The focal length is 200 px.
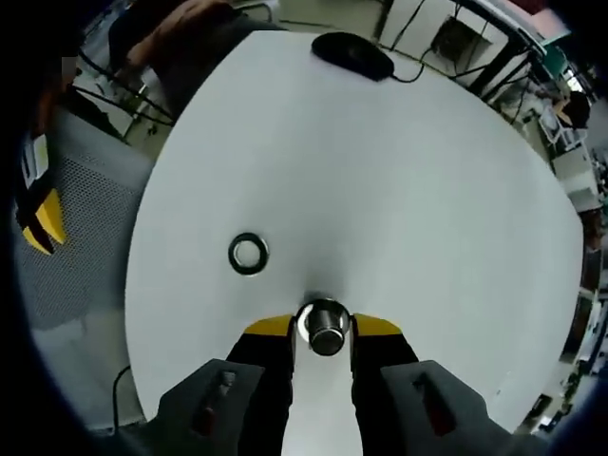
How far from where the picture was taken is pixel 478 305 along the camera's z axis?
0.165 m

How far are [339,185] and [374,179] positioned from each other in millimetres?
34

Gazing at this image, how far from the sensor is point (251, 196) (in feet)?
0.551

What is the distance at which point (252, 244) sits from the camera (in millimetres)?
162

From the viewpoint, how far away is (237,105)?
7.09 inches

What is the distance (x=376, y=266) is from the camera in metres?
0.165

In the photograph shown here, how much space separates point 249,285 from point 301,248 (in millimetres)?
55

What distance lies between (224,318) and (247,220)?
0.091 m

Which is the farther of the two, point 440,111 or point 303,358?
point 440,111

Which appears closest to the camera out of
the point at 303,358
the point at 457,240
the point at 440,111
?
the point at 303,358

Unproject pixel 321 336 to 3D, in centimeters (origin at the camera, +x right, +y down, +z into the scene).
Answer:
(0.2, 5.8, 9.4)

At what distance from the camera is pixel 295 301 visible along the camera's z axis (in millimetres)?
159

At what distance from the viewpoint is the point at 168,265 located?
156 millimetres

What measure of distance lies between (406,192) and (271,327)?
0.526 ft

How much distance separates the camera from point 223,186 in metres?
0.168

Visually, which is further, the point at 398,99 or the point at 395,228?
the point at 398,99

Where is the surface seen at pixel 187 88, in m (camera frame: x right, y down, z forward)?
(-0.422, -0.449, 0.432)

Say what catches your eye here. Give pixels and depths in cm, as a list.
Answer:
- washer [235, 256]: 16.0 cm
